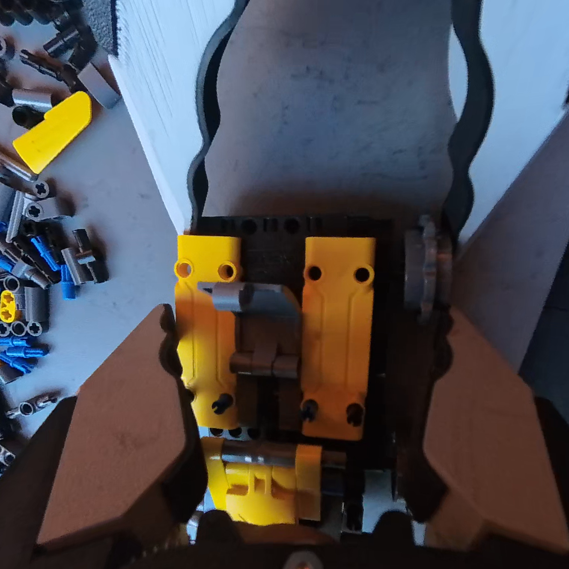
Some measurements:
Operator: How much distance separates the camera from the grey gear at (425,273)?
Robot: ~11 centimeters
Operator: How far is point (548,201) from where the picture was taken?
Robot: ~14 centimeters
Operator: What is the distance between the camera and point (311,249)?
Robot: ~12 centimeters
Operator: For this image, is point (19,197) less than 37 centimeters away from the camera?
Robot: yes
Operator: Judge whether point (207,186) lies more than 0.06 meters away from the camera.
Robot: yes
